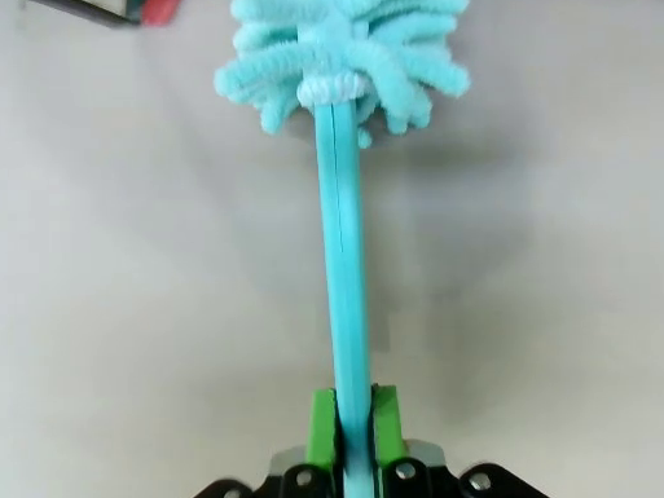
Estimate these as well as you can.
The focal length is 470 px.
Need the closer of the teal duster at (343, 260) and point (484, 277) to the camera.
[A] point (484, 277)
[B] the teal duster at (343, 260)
B
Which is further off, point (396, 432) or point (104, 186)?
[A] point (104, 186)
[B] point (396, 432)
A
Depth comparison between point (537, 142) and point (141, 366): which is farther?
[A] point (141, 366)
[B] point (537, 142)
A
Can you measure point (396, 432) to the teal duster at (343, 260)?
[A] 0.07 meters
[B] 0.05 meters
B
